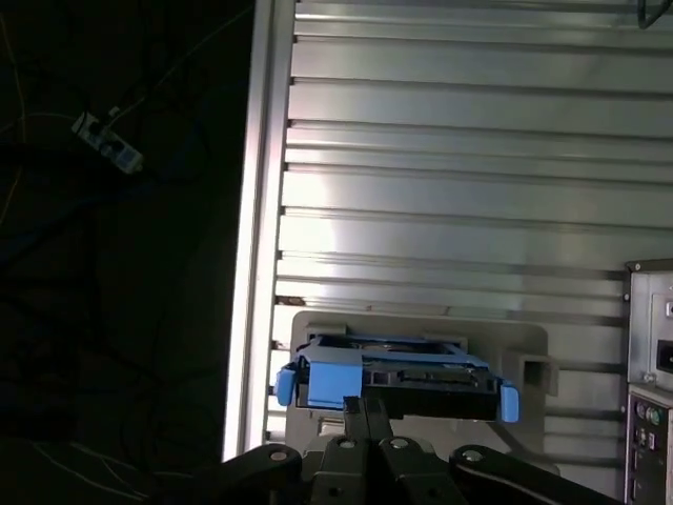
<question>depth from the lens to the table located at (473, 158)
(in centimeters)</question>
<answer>About 36.7 centimeters.</answer>
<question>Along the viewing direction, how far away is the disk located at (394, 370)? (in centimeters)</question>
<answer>21.0 centimeters, roughly.</answer>
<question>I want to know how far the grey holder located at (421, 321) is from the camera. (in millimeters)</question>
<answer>It's 358 millimeters away.</answer>
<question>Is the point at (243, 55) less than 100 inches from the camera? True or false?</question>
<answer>True</answer>
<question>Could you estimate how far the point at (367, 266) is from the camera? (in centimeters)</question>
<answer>It's 36.6 centimeters away.</answer>
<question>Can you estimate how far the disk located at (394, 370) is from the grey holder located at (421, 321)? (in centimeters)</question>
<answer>Close to 15.4 centimeters.</answer>
